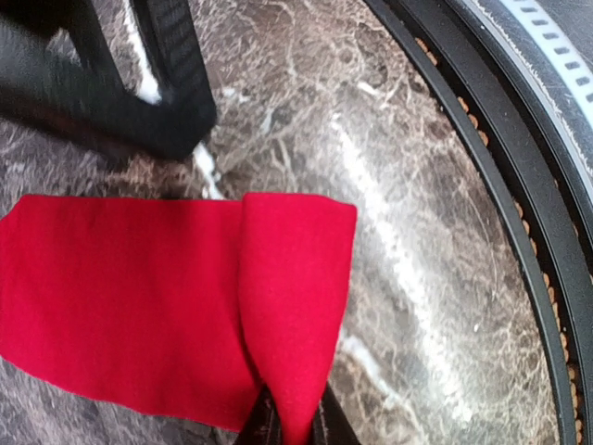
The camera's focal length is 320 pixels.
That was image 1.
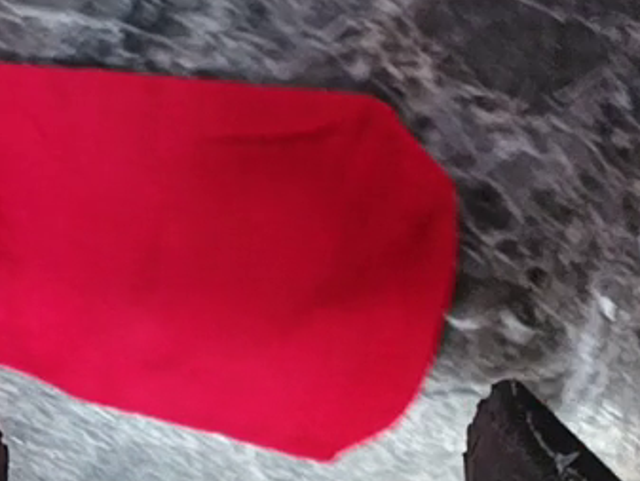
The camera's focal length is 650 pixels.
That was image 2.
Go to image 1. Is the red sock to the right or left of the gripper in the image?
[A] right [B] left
B
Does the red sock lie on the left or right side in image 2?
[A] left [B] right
A
